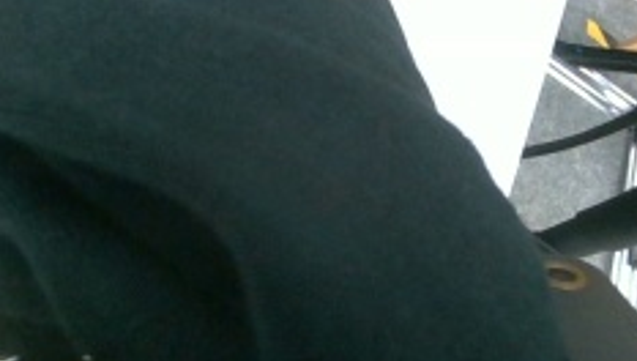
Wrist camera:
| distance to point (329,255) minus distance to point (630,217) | -494 millimeters |
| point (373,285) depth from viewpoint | 61 millimeters |
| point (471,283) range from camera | 63 millimeters |
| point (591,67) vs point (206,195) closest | point (206,195) |
